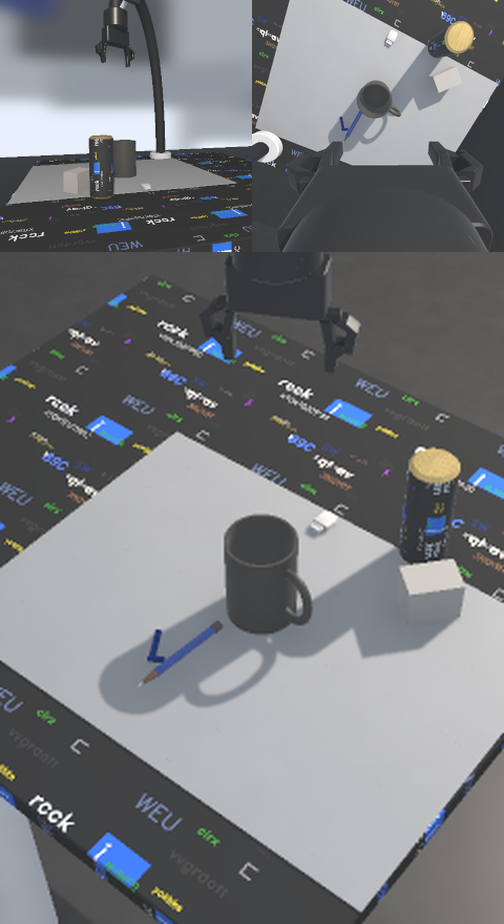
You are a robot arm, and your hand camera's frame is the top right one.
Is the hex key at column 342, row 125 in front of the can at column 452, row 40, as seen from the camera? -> no
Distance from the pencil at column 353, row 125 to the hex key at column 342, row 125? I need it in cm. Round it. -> 3cm
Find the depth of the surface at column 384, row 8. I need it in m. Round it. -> 0.42m
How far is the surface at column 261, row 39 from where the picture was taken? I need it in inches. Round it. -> 18in
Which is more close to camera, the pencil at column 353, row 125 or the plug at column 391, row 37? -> the plug
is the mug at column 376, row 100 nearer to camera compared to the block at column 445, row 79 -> no
